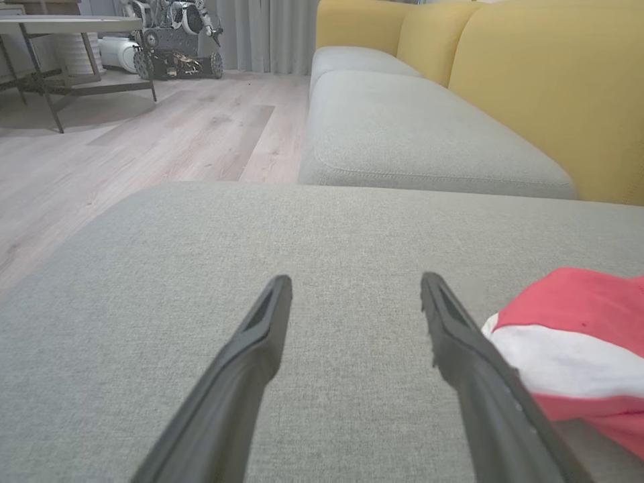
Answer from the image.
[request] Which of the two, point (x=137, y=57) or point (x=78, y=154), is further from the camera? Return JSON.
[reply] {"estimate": "point (x=137, y=57)"}
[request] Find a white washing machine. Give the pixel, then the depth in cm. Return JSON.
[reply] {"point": null, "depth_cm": null}
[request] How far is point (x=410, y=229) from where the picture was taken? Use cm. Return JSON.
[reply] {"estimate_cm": 34.1}
